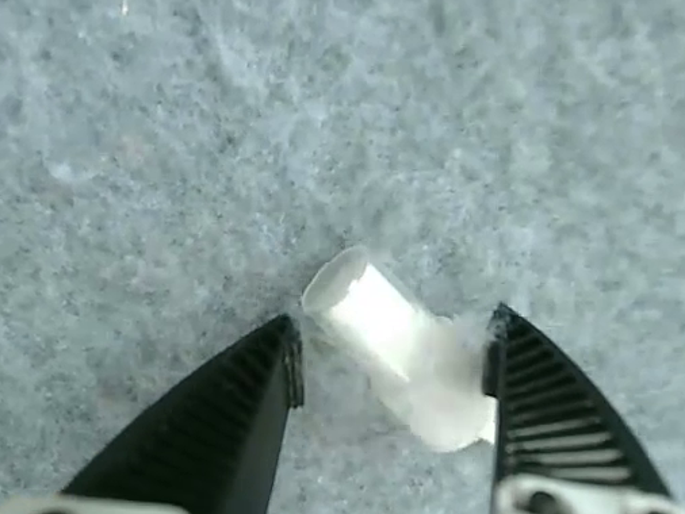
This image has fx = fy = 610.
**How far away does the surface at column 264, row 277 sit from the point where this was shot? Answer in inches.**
approximately 5.0 inches

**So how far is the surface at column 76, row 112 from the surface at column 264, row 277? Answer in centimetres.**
approximately 4.8 centimetres

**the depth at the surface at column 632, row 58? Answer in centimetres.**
approximately 10.8 centimetres

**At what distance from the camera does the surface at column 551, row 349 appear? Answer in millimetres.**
approximately 111 millimetres

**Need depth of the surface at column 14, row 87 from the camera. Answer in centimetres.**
approximately 11.0 centimetres

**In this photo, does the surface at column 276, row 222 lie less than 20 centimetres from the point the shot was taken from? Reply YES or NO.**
YES

